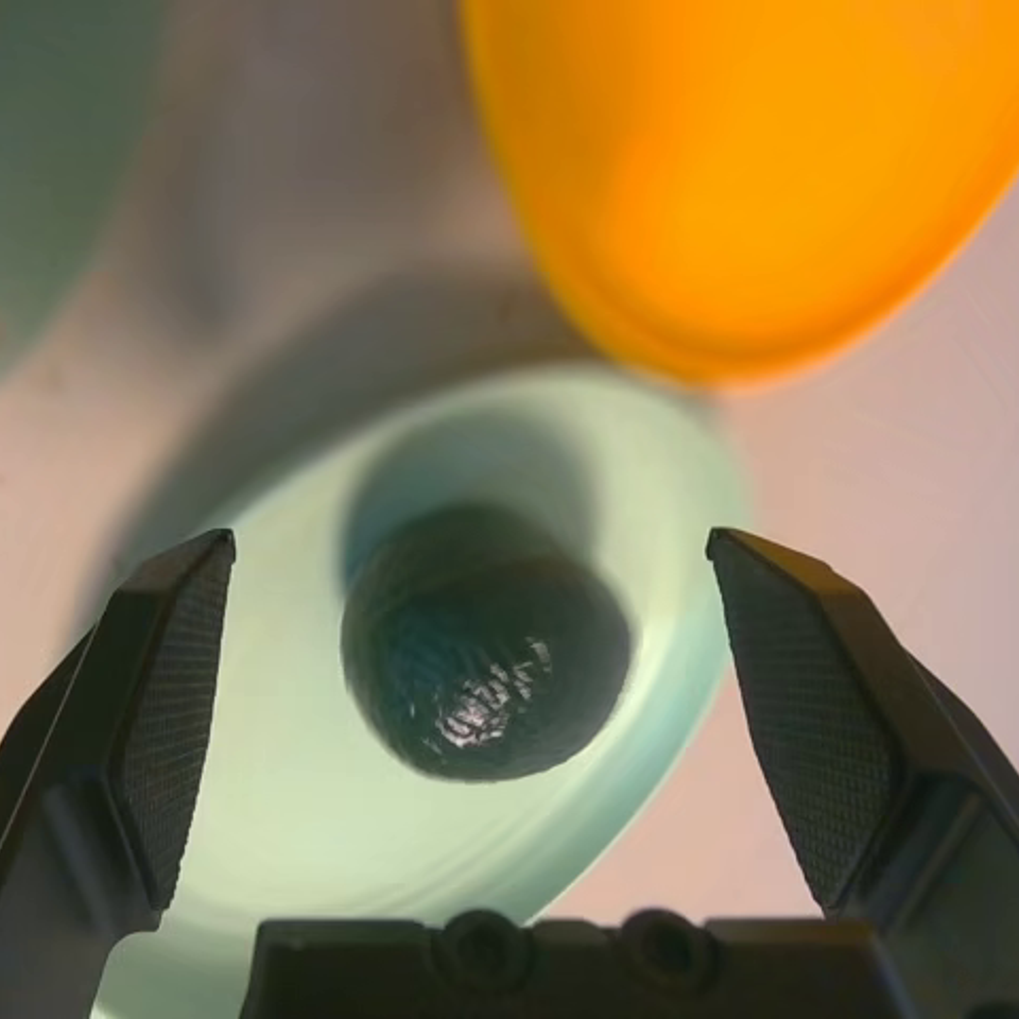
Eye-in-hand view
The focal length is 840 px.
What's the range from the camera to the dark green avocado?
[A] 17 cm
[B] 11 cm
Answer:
A
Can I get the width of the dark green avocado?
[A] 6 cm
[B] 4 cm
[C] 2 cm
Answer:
A
